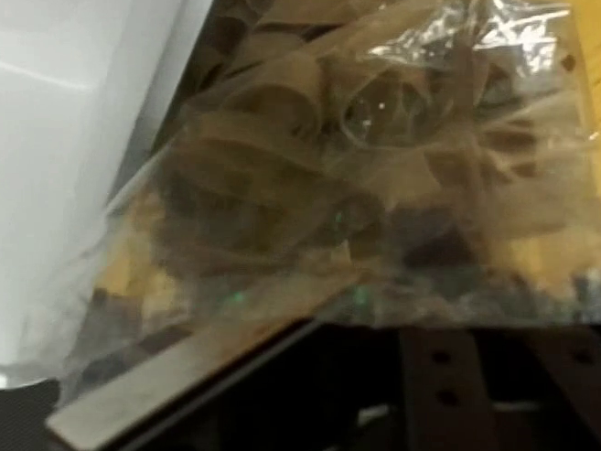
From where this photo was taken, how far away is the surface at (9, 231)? About 27.2 cm.
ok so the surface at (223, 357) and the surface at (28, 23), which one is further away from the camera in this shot The surface at (28, 23).
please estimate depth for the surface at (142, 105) About 15.1 cm.
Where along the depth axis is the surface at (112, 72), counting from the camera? About 31.9 cm.
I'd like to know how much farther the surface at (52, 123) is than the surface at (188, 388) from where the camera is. About 21.7 cm.
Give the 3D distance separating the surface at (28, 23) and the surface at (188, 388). About 25.9 cm.
